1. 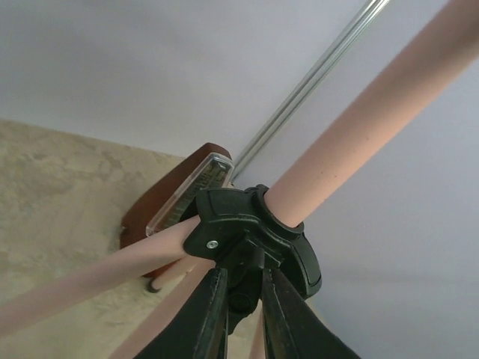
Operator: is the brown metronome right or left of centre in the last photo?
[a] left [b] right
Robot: a
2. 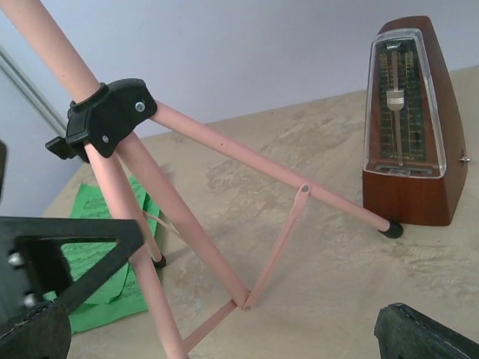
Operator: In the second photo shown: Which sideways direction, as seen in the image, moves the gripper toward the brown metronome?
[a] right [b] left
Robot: a
